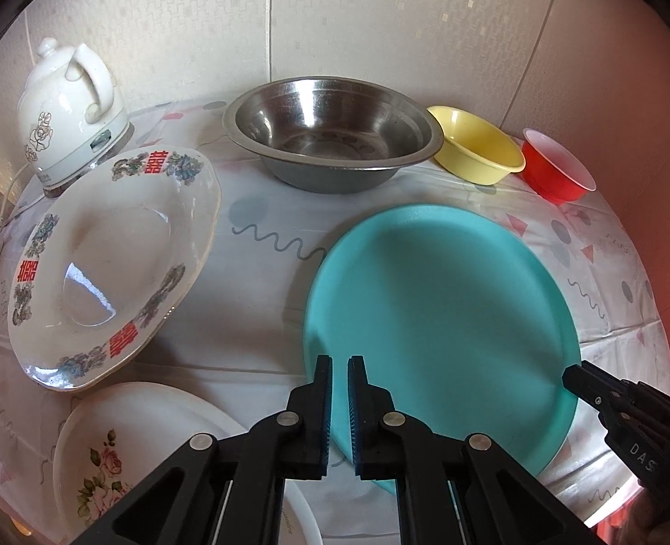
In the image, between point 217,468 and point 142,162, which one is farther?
point 142,162

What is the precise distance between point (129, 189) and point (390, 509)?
0.946 feet

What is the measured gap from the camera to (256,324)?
0.494ft

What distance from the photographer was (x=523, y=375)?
14.4 cm

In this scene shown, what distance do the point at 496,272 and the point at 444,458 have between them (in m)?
0.161

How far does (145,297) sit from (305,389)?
12.2 centimetres

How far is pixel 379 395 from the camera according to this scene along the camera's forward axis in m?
0.089

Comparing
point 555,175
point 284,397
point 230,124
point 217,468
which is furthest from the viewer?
point 555,175

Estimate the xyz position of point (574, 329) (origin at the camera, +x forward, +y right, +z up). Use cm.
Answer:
(15.6, 19.0, -4.1)

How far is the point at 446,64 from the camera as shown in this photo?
11.88 inches

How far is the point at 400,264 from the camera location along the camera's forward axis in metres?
0.179

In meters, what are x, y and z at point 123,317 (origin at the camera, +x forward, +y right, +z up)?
(0.139, -0.136, -0.026)

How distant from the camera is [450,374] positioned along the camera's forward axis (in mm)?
143

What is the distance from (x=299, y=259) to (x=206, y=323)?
0.229 feet

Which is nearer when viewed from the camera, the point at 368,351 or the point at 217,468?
the point at 217,468

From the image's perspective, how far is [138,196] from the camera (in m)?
0.182

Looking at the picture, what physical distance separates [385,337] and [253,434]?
10.1 centimetres

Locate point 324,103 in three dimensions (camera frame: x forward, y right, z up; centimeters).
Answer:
(24.7, -1.1, 17.3)

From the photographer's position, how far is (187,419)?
0.102 meters

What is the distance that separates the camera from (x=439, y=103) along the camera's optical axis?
361 mm

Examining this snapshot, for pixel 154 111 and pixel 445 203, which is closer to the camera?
pixel 445 203

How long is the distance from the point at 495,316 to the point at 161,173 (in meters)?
0.269

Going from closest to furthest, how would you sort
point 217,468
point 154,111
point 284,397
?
1. point 217,468
2. point 284,397
3. point 154,111
